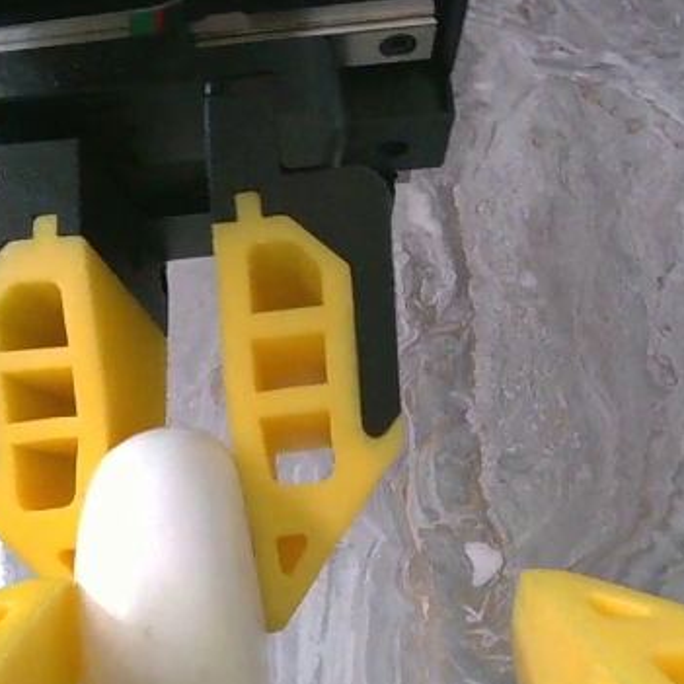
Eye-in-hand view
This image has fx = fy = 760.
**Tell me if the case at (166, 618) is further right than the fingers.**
Nope.

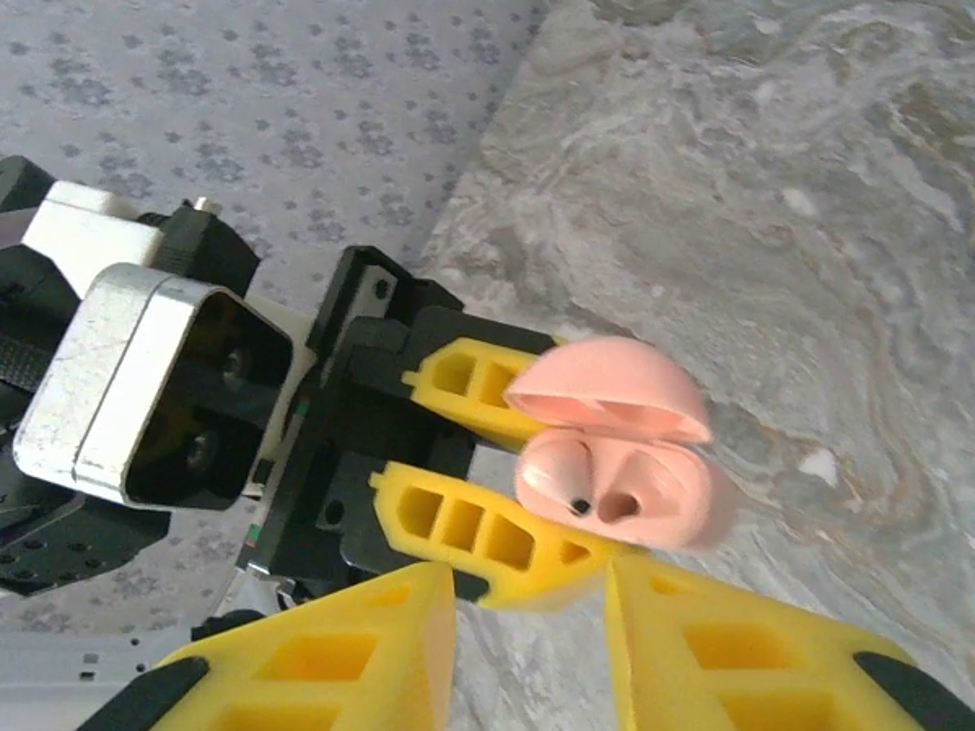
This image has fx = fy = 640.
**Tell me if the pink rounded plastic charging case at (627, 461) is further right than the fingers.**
Yep.

